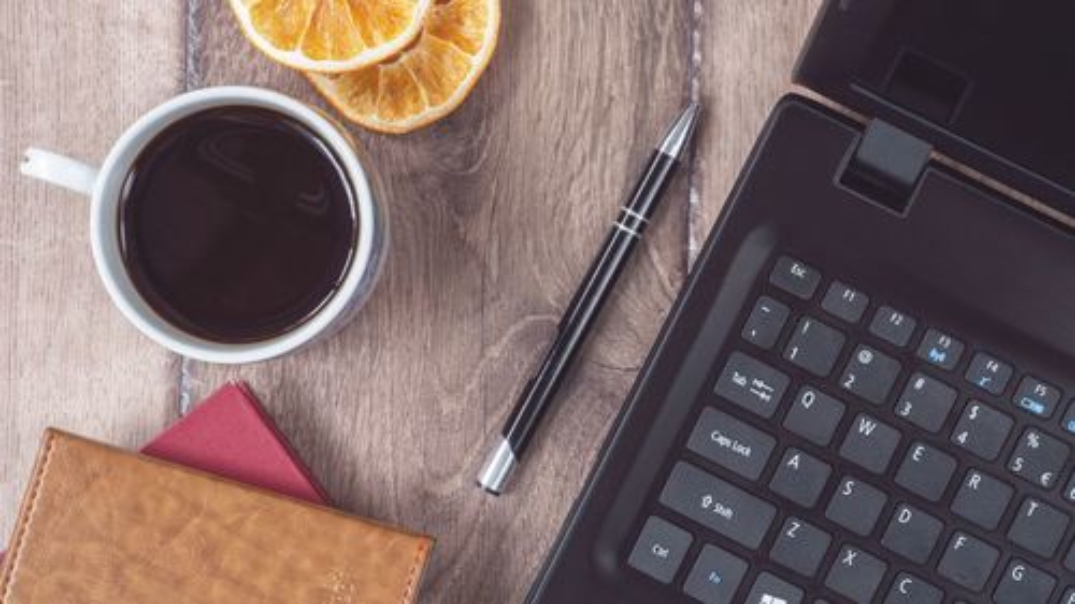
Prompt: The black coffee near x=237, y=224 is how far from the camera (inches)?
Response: That's 24.9 inches.

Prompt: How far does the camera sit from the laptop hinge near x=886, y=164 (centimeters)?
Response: The depth is 59.4 centimeters.

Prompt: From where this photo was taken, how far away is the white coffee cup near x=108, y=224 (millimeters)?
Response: About 596 millimeters.

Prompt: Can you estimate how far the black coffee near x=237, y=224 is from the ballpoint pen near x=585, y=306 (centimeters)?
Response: 11.5 centimeters or so.

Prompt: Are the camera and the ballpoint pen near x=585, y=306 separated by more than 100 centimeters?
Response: No

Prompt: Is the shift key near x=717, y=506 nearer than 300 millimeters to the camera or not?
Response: No

